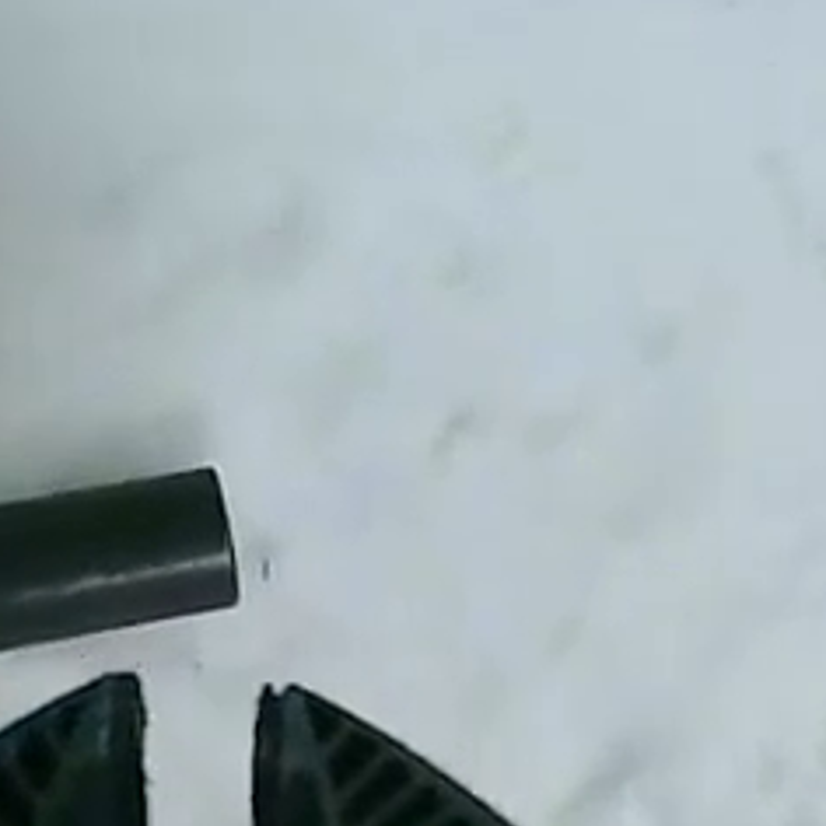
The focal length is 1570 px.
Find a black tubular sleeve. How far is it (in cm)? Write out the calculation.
Pixel: (92, 565)
Edge pixels: (77, 491), (104, 632)
Size in pixels = √((104 - 77)² + (632 - 491)²) = 144 px
Physical size ≈ 1.8 cm
Distance = focal length × physical size / size in pixels = 1570 × 1.8 / 144 = 19.6 cm
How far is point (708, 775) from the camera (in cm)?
20.3
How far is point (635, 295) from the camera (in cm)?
20.8
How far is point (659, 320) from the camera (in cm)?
20.8
